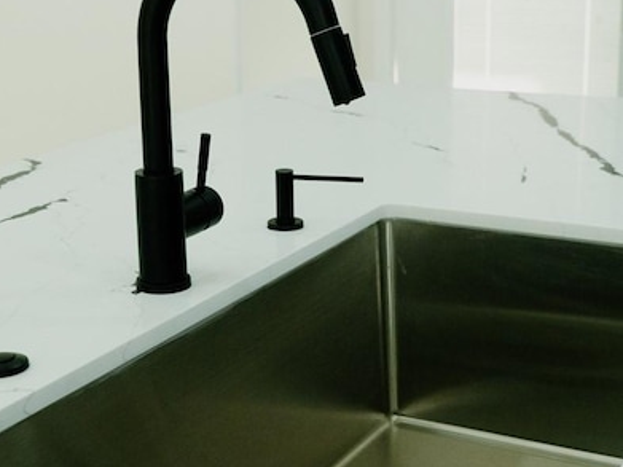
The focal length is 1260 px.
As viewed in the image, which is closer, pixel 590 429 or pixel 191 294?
pixel 191 294

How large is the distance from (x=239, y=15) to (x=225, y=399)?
101 inches

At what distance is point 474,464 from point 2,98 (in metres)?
2.63

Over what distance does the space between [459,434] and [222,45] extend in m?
2.35

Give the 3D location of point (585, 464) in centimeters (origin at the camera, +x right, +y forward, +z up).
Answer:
(30, 136, -25)

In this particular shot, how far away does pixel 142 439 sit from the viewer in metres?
1.07

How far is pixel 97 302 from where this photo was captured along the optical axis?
1.13m

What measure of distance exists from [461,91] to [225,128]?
43cm

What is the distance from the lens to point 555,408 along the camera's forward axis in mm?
1391

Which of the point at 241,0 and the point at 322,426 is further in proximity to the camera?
the point at 241,0

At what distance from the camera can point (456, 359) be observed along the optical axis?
56.2 inches

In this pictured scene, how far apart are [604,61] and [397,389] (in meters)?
2.59

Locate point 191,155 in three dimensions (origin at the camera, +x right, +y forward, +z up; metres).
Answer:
(-0.16, 1.66, 0.10)

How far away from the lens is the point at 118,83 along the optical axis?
366 centimetres

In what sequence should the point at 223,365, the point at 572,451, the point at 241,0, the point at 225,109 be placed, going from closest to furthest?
1. the point at 223,365
2. the point at 572,451
3. the point at 225,109
4. the point at 241,0

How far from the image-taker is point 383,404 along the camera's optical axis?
4.77 feet

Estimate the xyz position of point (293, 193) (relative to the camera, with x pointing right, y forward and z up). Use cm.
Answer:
(-2, 144, 5)

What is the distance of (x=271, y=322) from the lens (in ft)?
4.09

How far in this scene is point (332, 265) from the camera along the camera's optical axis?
1.34m

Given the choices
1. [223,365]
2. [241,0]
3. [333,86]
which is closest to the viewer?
[333,86]

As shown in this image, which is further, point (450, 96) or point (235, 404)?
point (450, 96)

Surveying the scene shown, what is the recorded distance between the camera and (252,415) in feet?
4.02

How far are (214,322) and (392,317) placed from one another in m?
0.36
